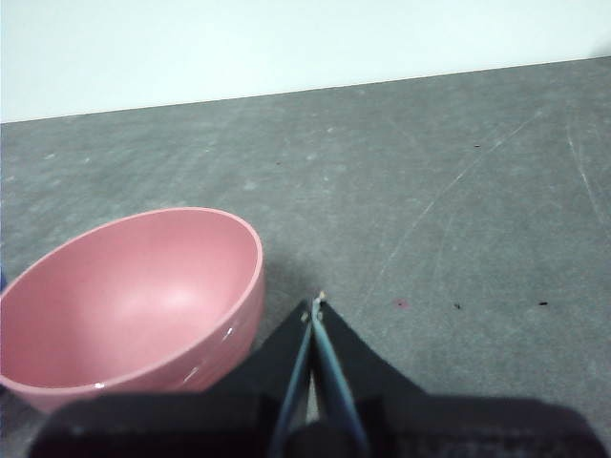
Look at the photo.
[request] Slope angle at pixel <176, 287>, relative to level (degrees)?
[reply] 55°.
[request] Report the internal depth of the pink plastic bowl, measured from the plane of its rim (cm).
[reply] 7.7 centimetres.
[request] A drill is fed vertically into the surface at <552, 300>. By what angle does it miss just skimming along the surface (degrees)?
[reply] 90°.
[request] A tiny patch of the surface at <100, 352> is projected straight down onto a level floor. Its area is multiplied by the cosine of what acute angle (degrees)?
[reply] 48°.
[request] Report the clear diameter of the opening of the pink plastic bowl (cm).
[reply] 14.2 centimetres.
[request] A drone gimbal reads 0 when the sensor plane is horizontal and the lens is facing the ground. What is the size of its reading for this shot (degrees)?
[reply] 56°.
